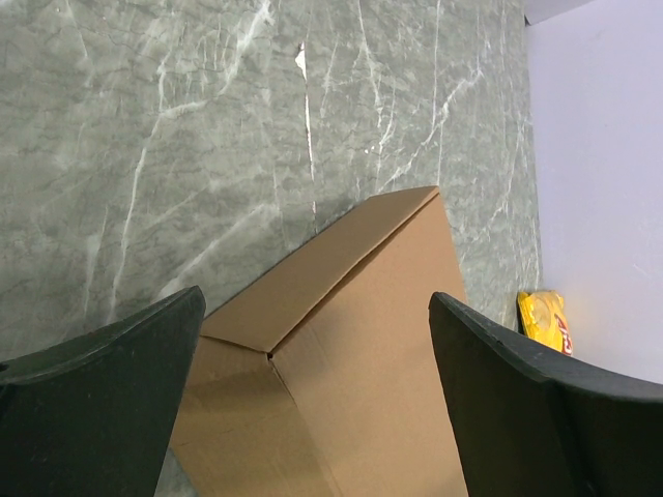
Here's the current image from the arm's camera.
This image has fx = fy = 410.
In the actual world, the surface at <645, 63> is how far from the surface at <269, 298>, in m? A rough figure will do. Approximately 0.78 m.
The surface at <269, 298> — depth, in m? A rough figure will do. About 0.21 m.
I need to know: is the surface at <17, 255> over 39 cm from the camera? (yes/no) No
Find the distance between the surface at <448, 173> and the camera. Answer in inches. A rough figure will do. Around 18 in.
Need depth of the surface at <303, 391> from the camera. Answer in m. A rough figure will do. Approximately 0.17 m.
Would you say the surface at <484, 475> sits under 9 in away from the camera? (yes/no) Yes
